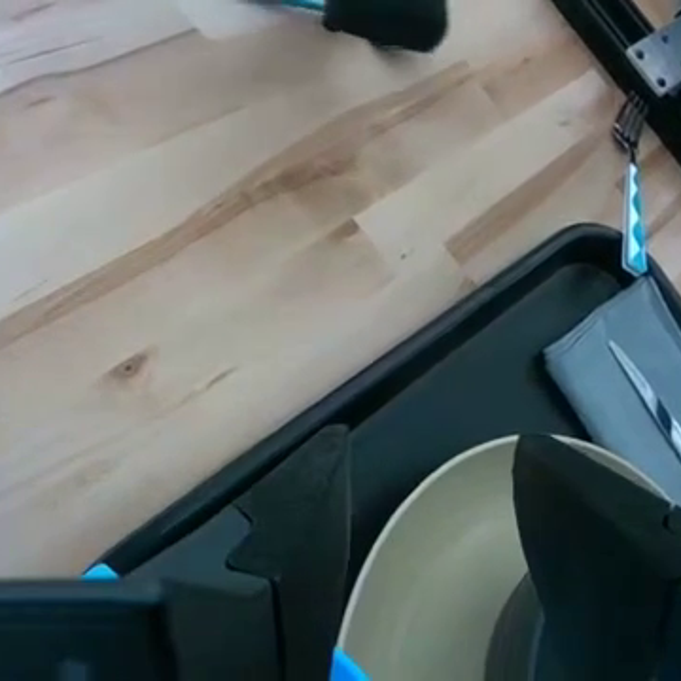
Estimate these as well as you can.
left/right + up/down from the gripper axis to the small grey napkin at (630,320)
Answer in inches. It's 6.7 in to the right and 2.9 in down.
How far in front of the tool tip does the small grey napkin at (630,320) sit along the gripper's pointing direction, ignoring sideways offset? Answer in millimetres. Looks like 320 mm.
